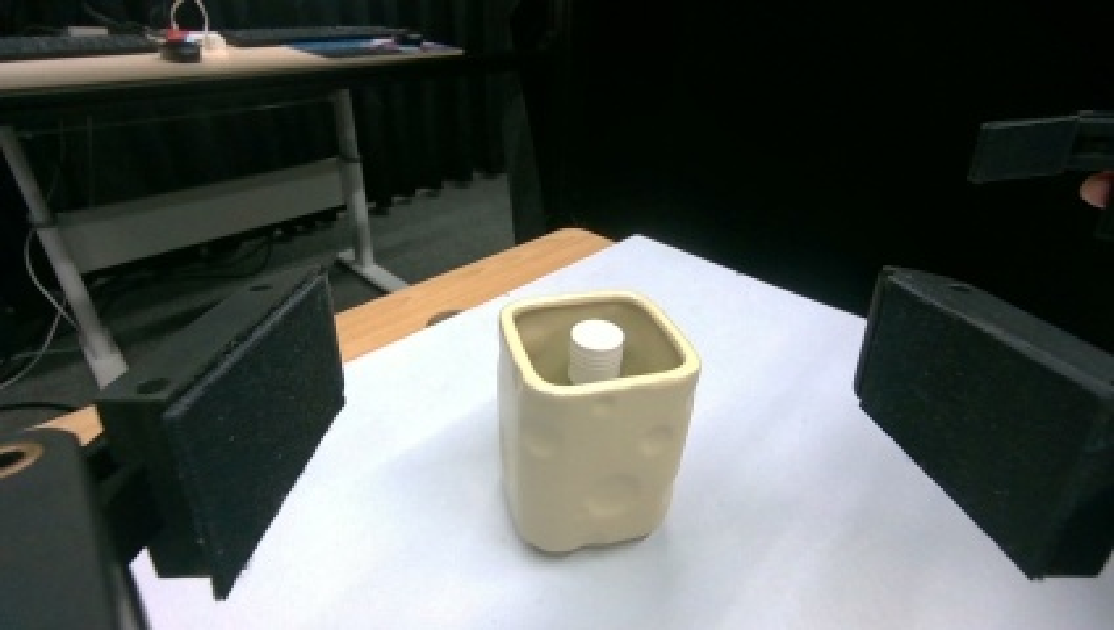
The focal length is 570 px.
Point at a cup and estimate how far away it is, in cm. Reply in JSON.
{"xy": [597, 444], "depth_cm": 24.7}
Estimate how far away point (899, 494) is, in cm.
32.8
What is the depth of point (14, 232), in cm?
140.8
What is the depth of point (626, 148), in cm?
139.2
